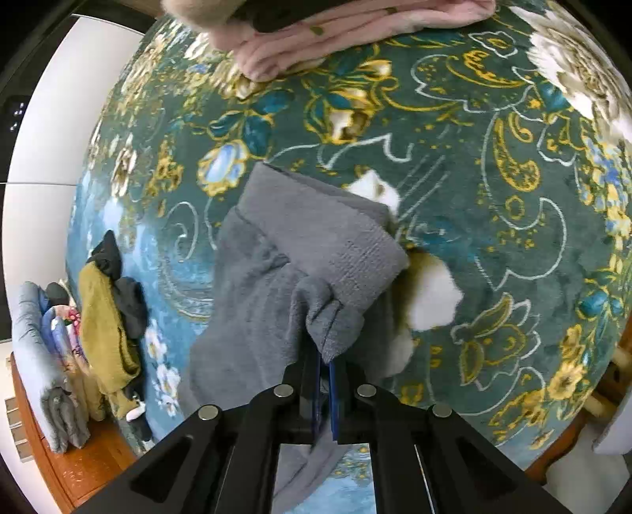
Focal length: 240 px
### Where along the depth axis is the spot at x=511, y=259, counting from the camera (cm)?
Roughly 13.2 cm.

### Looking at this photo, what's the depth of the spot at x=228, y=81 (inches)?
Roughly 8.9 in.

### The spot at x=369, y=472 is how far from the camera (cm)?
Roughly 19.4 cm.

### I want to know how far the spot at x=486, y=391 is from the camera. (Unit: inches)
Roughly 5.7 in.

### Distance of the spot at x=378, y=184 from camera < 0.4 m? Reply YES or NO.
YES.

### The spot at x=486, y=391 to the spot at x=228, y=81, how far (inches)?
Roughly 17.4 in.

